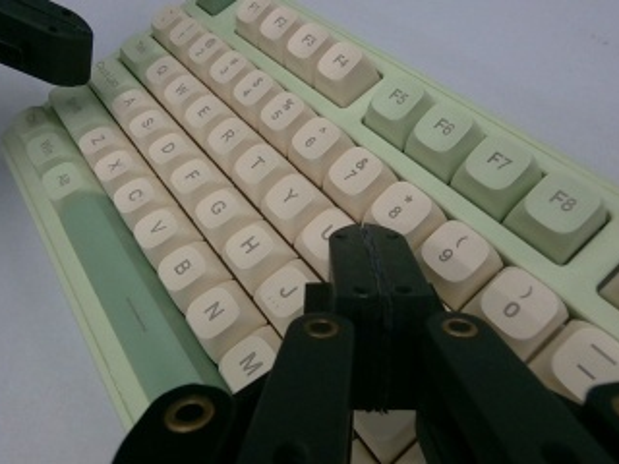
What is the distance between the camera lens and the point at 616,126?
0.15 m

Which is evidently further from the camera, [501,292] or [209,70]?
[209,70]

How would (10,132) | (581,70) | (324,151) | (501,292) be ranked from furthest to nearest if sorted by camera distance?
(10,132) → (581,70) → (324,151) → (501,292)

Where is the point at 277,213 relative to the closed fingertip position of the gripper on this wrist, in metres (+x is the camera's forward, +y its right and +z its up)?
(0.016, -0.023, 0.012)

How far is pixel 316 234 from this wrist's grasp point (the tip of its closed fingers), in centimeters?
1.5

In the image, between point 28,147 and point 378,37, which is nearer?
point 28,147

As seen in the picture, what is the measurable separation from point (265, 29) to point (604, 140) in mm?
135

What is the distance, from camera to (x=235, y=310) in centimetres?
11.5

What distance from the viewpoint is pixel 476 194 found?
0.11 metres

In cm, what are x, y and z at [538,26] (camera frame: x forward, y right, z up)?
(18.7, 10.5, 9.4)

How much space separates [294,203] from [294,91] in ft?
0.17

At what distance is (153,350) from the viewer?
0.12 m

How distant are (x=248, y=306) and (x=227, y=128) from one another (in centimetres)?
6.8

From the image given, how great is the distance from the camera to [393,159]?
0.422ft

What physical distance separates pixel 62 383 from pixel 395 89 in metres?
0.15

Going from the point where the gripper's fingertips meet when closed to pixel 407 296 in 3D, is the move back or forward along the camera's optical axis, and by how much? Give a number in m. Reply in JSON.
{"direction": "back", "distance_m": 0.042}

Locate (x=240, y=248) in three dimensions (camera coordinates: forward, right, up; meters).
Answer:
(0.124, -0.020, -0.005)

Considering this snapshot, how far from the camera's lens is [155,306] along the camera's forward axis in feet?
0.40

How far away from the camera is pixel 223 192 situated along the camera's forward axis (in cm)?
13.7

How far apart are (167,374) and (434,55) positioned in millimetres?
173

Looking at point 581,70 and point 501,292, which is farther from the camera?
point 581,70

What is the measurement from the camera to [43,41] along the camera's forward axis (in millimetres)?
149

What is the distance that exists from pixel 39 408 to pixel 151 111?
0.374 feet

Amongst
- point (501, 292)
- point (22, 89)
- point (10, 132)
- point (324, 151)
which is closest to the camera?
point (501, 292)

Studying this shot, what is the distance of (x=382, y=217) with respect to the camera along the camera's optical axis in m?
0.12

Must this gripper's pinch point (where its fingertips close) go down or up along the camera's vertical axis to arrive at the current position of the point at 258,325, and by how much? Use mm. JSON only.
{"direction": "down", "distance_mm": 19}

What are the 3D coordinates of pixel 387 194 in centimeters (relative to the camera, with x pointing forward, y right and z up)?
(11.7, 2.2, 1.1)
